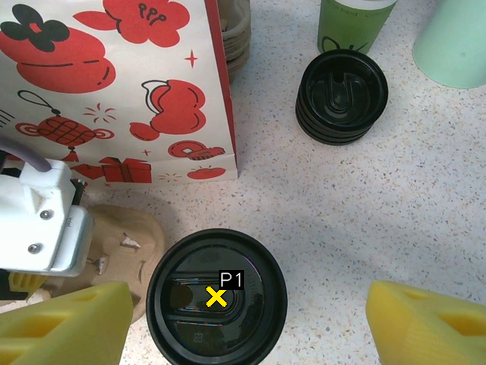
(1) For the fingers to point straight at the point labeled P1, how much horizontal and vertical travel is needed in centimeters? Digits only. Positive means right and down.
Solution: (-1.8, +6.7)
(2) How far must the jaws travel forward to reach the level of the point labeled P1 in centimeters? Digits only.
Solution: 6.3
